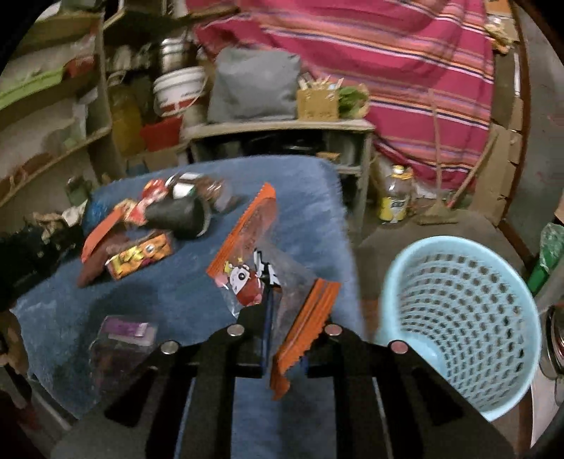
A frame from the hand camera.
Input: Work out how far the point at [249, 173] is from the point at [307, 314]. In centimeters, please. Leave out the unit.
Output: 40.3
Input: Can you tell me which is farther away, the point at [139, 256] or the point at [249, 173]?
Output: point at [249, 173]
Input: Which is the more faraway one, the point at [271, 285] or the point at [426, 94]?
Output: point at [426, 94]
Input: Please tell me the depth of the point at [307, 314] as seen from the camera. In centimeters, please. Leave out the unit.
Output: 8.7
